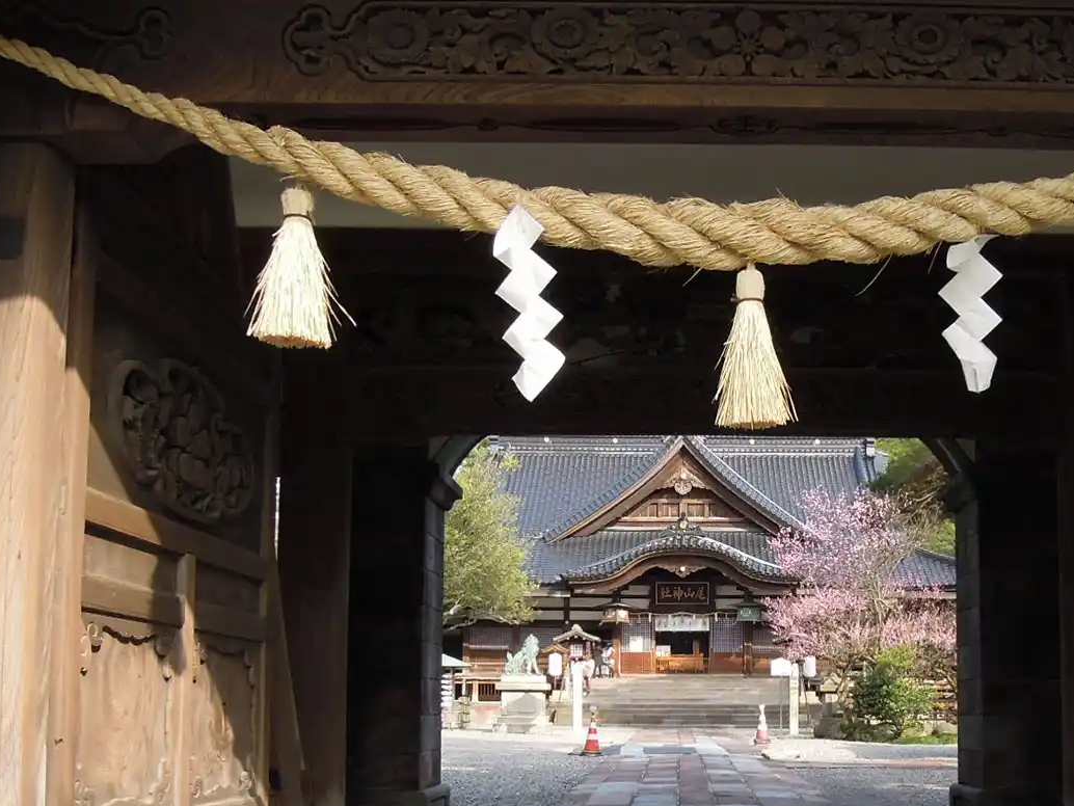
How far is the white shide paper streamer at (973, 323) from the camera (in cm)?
318.0
